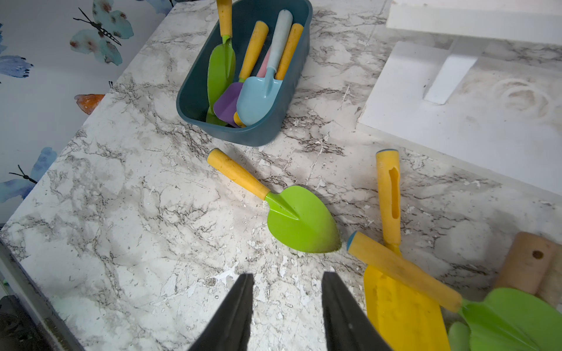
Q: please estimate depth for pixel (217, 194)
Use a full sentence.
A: Measured from the camera, pixel (217, 194) is 0.301 m away.
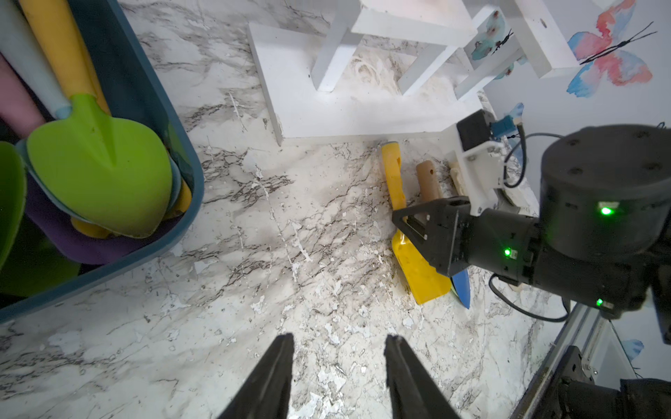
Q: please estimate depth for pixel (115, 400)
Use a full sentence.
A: Measured from the camera, pixel (115, 400) is 0.161 m away.
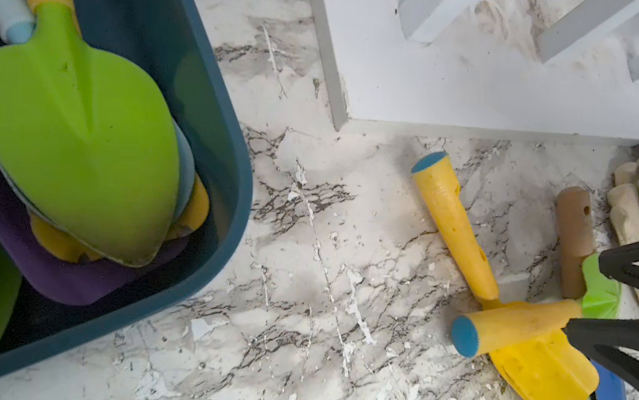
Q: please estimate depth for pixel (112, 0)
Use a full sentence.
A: Measured from the camera, pixel (112, 0) is 0.232 m away.
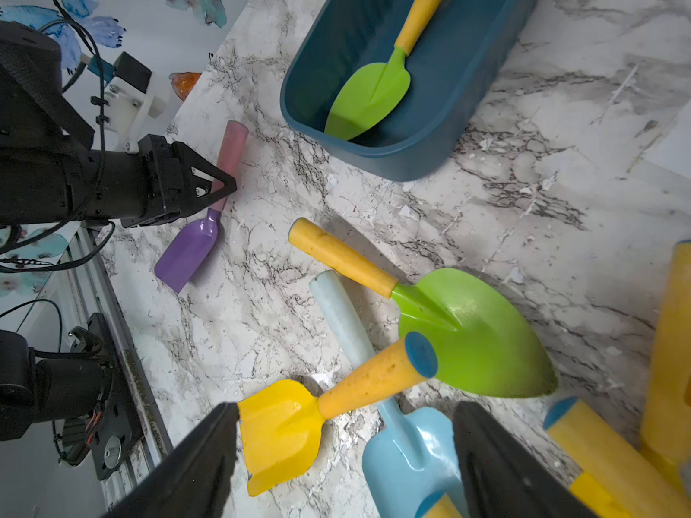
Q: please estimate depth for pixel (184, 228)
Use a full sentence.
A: Measured from the camera, pixel (184, 228) is 0.359 m away.
